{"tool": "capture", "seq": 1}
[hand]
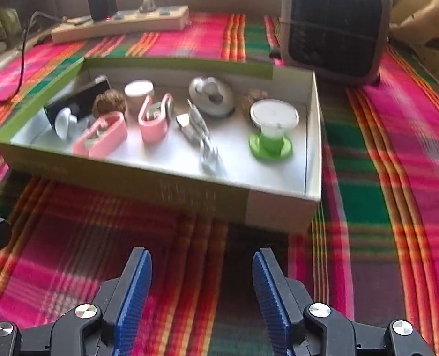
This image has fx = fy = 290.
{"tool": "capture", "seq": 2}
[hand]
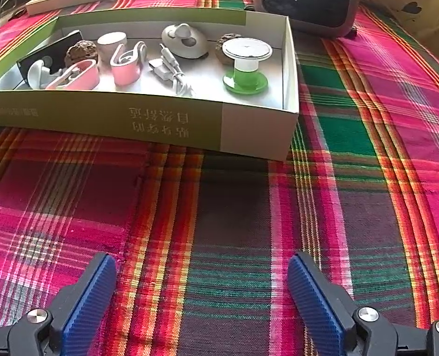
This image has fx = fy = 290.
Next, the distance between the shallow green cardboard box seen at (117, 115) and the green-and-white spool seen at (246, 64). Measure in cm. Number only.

9.1

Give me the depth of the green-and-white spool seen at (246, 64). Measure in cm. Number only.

18.2

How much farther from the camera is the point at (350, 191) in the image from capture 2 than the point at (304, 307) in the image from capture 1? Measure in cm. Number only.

7.0

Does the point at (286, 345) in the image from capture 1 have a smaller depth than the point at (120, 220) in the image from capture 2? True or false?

True

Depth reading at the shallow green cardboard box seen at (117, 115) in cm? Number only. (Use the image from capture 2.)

15.1

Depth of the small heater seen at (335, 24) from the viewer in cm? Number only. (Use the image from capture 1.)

24.7

